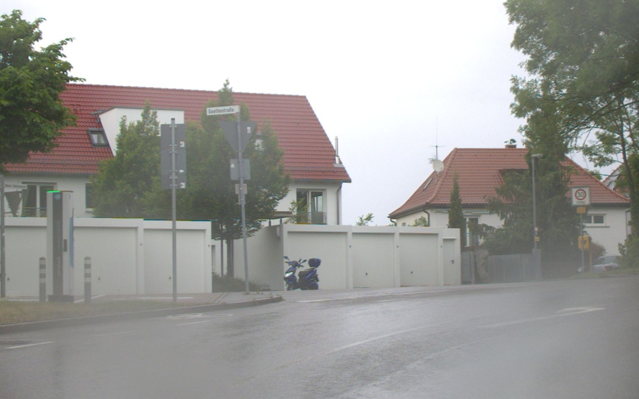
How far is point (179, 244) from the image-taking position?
50419 millimetres

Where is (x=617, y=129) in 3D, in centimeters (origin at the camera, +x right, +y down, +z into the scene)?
(1172, -275, 5756)

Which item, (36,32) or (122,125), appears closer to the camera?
(36,32)

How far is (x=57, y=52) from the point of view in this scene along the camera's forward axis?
2274 centimetres

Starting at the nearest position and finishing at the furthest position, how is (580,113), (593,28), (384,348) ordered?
(384,348), (593,28), (580,113)

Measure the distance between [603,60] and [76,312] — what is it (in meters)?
25.1

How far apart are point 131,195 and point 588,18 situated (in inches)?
912

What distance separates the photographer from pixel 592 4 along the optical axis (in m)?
45.9

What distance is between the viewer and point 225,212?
2046 inches

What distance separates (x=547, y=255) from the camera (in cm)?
6875

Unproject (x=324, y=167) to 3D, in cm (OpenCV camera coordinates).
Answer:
(23, -156, 7128)

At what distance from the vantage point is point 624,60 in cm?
4261

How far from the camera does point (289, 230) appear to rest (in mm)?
57320

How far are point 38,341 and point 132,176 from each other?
43.9m

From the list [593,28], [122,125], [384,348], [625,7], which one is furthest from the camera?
[122,125]

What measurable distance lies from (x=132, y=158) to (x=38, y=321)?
136ft

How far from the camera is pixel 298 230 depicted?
186 feet

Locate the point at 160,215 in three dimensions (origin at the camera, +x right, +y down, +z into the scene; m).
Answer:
(-5.46, 0.56, 50.07)

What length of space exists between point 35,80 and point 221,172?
30579mm

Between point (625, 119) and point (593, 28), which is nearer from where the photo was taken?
point (593, 28)

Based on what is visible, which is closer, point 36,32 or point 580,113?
point 36,32

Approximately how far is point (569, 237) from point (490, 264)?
497cm

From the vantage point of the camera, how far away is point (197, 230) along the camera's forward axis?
166 ft
